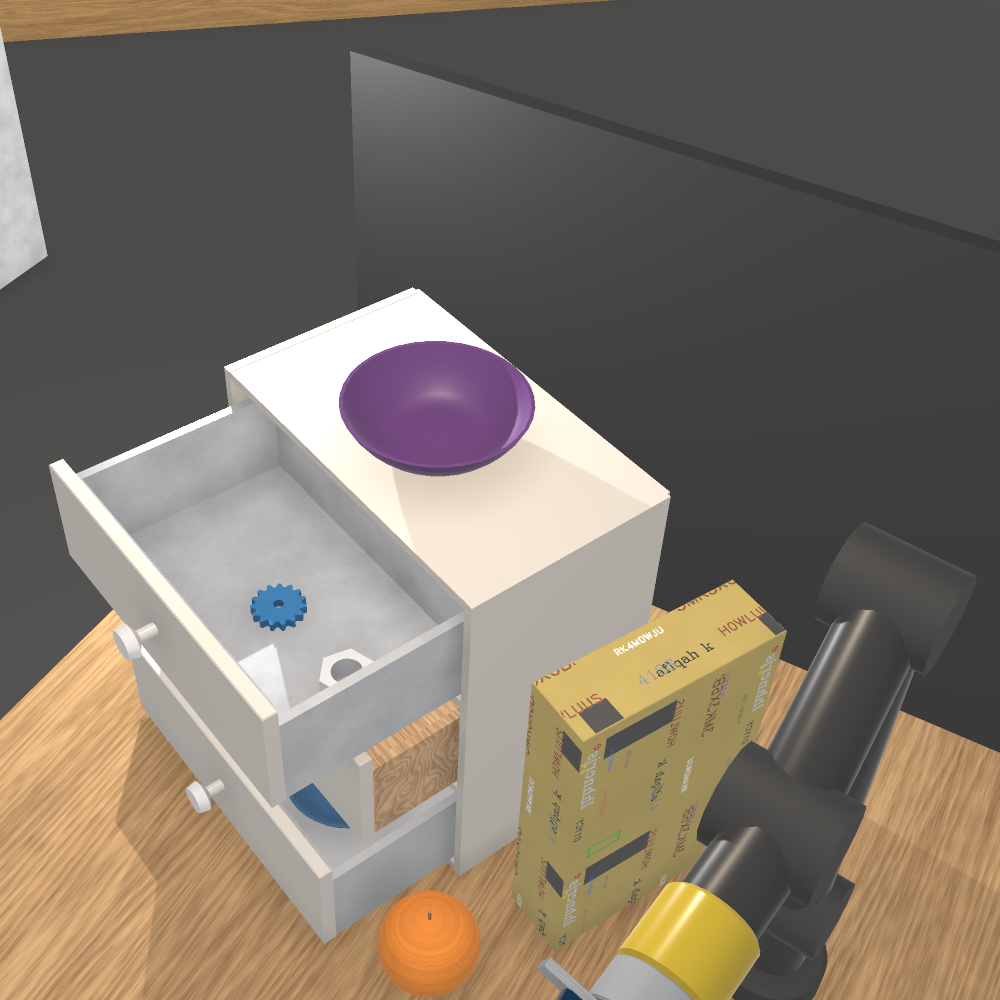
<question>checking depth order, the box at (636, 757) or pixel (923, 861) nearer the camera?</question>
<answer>The box at (636, 757)</answer>
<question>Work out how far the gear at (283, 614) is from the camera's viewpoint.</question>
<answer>Around 3.7ft</answer>
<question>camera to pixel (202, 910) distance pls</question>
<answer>Around 4.0ft</answer>
